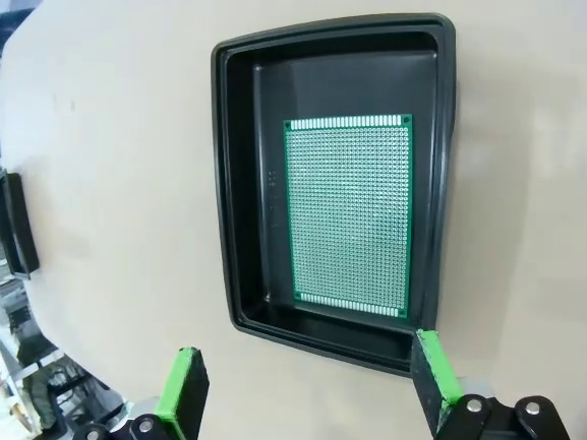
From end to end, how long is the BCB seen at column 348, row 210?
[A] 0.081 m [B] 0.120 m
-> B
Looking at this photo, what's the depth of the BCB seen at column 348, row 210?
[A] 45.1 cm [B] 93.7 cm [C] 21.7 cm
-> C
